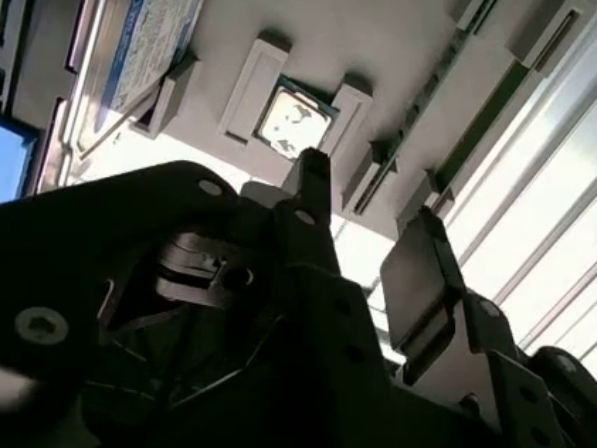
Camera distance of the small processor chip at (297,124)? Estimated at 0.295m.
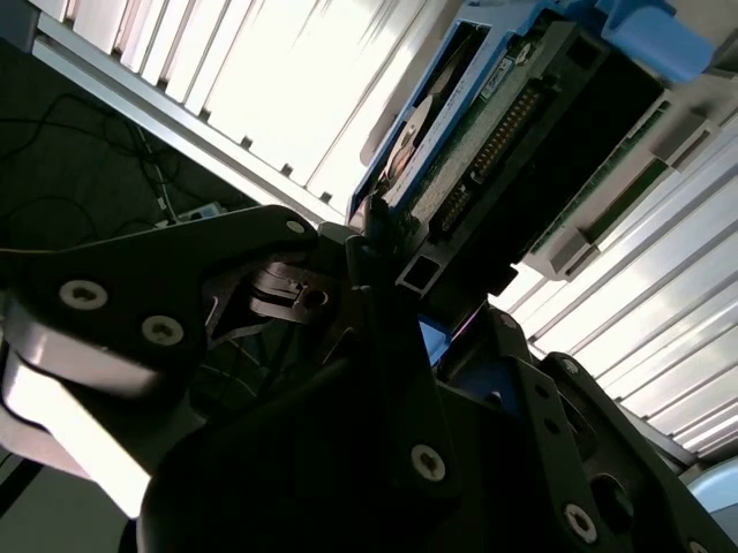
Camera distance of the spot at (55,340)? Estimated at 0.064m.
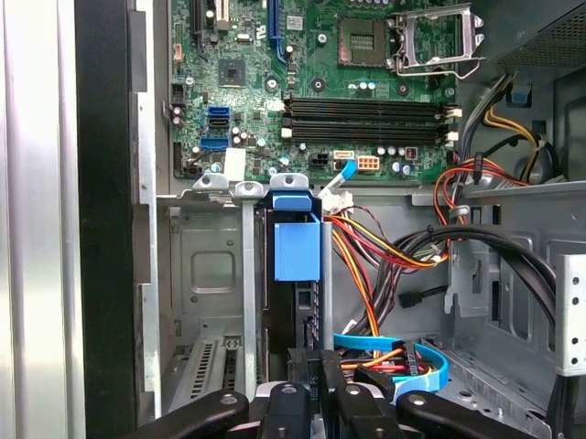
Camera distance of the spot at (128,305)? Estimated at 0.138m.
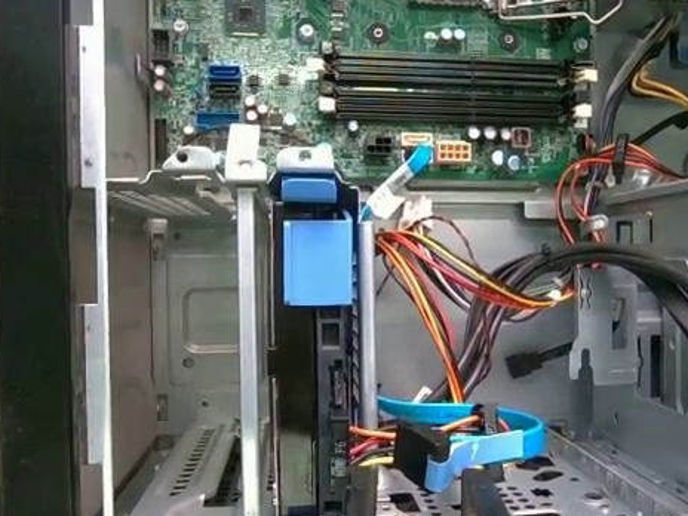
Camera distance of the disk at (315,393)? Estimated at 0.184m.
